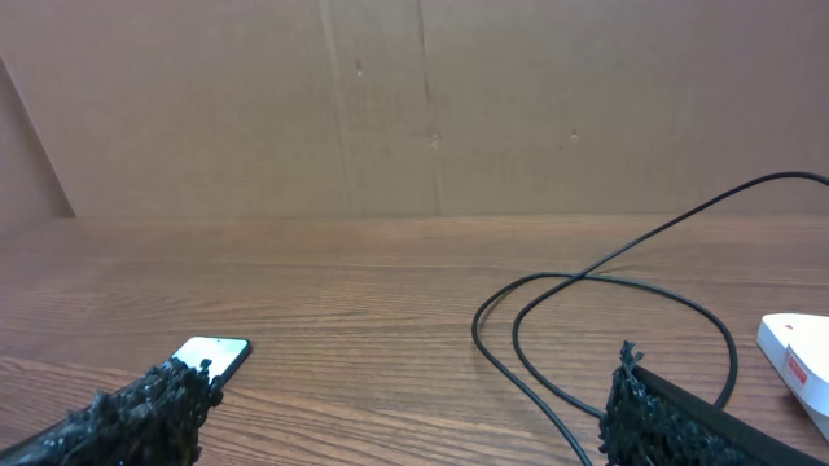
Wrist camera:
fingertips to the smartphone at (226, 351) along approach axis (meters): 0.250
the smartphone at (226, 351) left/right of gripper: left
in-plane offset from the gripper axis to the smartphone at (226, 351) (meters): left by 0.182, then down by 0.205
